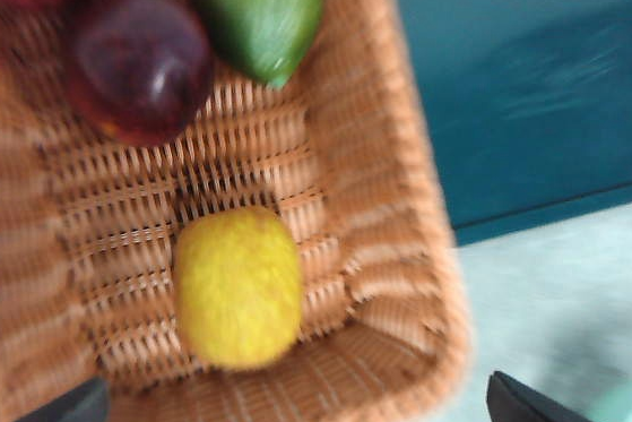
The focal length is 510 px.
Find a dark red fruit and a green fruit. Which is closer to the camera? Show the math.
Dark red fruit: at (139, 60), depth ≈ 20.0 cm
Green fruit: at (262, 32), depth ≈ 22.2 cm
Depths: 20.0 < 22.2
Closer to the camera: dark red fruit
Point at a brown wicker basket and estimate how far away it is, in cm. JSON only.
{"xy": [59, 220], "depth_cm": 24.2}
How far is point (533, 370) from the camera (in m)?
0.308
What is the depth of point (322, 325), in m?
0.271
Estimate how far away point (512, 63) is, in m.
0.309
